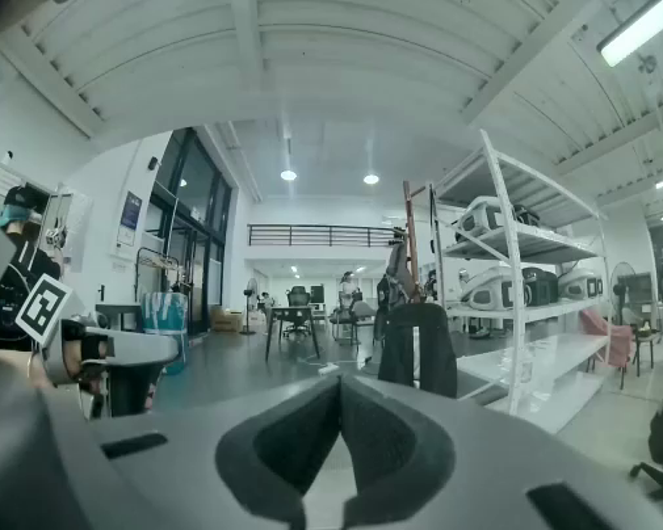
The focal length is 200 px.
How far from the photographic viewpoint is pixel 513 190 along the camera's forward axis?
1066mm

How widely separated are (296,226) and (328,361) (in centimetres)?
475.3

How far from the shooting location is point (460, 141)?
5.553ft

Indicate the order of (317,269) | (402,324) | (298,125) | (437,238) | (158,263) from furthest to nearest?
(317,269) > (298,125) > (158,263) > (437,238) > (402,324)

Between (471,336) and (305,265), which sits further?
(305,265)

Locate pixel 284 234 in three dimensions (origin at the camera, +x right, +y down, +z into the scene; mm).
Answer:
(-1520, -1001, 6296)

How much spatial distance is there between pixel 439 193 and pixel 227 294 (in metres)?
5.513

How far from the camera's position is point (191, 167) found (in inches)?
146.70

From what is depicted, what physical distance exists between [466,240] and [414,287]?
537 mm

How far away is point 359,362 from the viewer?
2342 millimetres

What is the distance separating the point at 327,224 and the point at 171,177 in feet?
14.413

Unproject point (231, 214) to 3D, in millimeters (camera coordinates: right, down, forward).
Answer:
(-3055, -1577, 5711)

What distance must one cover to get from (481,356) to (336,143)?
198.25 inches

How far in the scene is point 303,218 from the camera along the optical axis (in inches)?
252.75

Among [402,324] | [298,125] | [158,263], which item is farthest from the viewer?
[298,125]

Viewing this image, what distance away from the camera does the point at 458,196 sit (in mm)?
1279

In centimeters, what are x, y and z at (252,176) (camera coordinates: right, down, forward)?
(-238.6, -270.4, 560.8)

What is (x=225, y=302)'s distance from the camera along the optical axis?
5155 mm

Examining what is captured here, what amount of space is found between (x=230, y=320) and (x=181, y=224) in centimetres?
248.6

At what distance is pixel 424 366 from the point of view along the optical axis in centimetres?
66.3

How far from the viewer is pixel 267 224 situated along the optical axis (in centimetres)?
632.3

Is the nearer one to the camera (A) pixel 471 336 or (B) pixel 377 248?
(A) pixel 471 336

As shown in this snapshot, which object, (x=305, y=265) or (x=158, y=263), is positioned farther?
(x=305, y=265)
